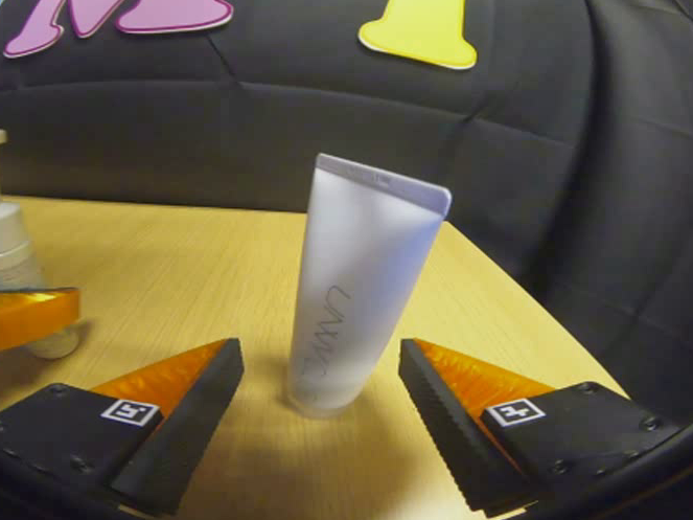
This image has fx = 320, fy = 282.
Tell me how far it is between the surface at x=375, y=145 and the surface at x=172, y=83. 30.2 cm
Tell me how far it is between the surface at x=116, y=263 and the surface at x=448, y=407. 33.7 cm
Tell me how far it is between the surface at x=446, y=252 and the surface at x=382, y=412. 29.6 cm
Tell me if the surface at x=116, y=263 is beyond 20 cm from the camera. yes
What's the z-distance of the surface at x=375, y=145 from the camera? 42.1 cm
